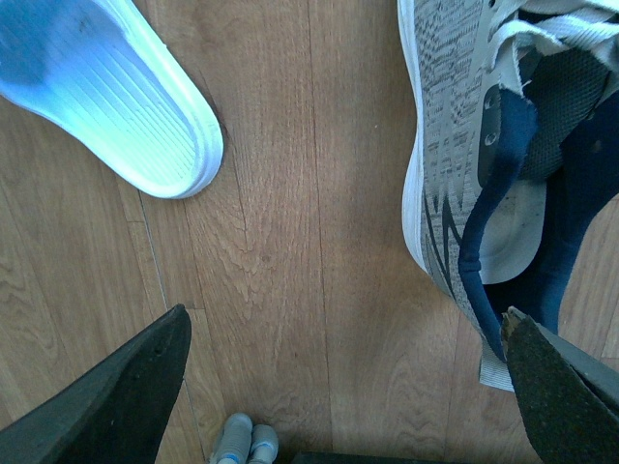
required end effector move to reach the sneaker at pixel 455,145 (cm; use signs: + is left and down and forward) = -6, -2, 9
